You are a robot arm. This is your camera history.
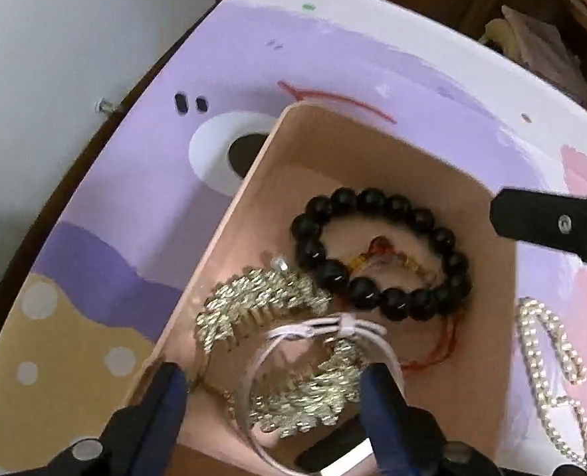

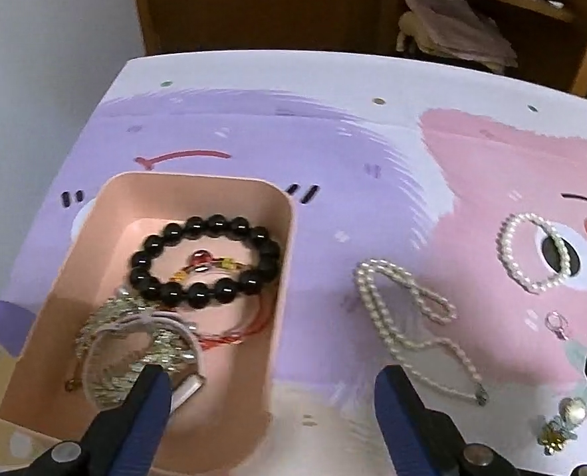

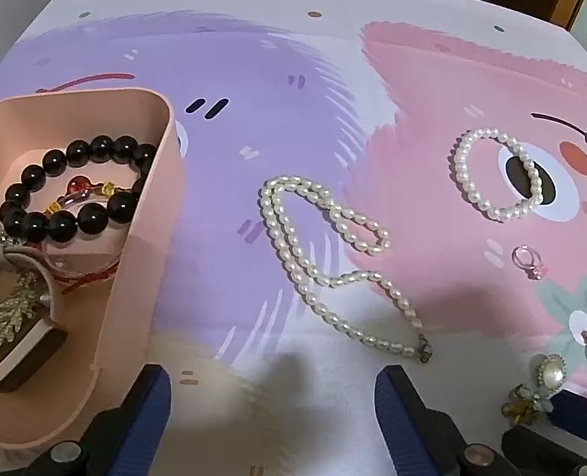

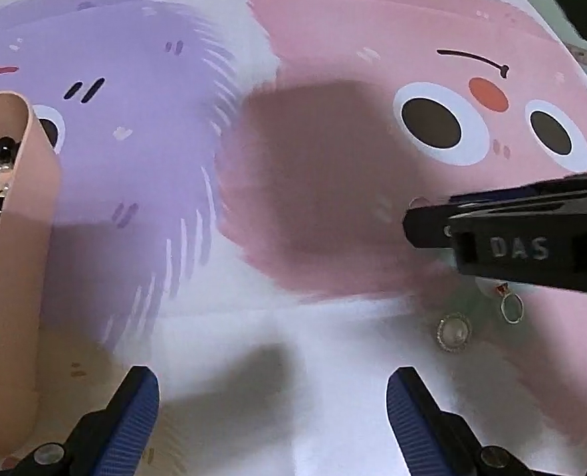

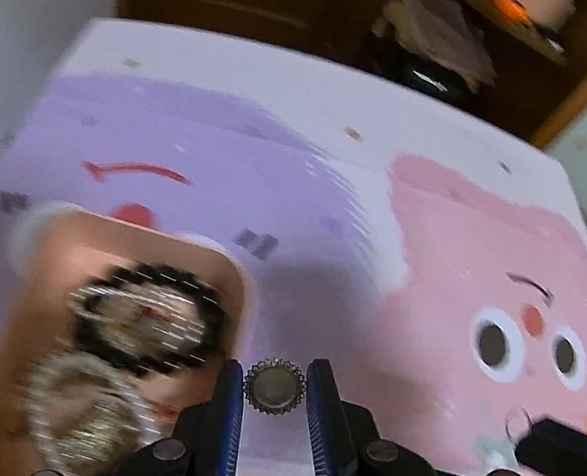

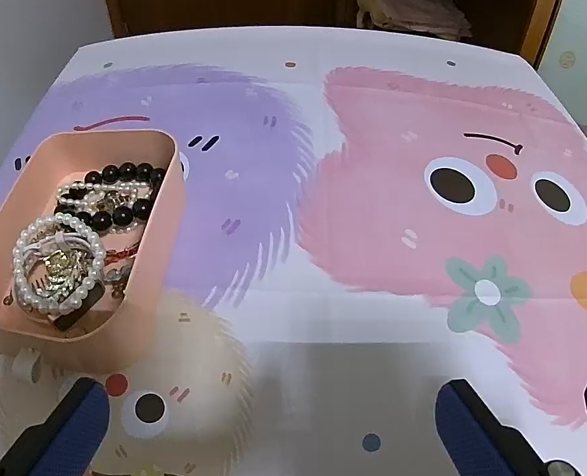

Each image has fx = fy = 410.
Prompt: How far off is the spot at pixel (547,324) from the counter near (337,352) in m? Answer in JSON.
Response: {"result_m": 0.161}

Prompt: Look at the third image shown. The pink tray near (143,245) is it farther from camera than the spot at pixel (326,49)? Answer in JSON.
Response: {"result": false}

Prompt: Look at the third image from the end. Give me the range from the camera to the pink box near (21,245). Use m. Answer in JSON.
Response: {"result_m": 0.149}

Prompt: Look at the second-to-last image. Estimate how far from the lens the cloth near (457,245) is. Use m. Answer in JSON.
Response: {"result_m": 0.362}

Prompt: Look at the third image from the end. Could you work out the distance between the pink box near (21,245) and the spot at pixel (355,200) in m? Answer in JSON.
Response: {"result_m": 0.163}

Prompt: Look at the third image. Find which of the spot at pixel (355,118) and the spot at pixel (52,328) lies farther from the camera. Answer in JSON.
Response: {"result": "spot at pixel (355,118)"}

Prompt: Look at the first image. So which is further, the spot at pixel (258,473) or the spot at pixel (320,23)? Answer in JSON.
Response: {"result": "spot at pixel (320,23)"}

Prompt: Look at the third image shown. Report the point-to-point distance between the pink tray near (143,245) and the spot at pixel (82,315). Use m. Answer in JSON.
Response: {"result_m": 0.051}

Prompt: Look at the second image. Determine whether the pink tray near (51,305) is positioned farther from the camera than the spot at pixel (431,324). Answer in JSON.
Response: {"result": false}

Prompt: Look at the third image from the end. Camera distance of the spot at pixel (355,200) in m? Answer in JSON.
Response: {"result_m": 0.210}

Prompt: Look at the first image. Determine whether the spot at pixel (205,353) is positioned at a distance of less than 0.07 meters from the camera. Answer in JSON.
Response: {"result": false}

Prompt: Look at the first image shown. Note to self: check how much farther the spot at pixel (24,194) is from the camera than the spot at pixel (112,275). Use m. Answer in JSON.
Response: {"result_m": 0.546}

